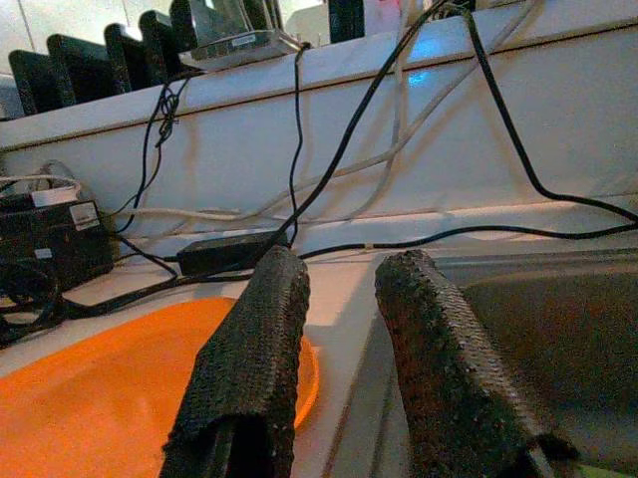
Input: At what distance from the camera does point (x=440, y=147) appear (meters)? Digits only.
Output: 0.435
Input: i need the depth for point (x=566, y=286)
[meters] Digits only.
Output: 0.349
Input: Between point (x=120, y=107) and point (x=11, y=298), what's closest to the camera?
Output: point (x=11, y=298)
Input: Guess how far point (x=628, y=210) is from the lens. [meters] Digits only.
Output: 0.389
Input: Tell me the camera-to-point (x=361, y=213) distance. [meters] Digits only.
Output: 0.488
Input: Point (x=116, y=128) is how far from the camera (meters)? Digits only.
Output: 0.554
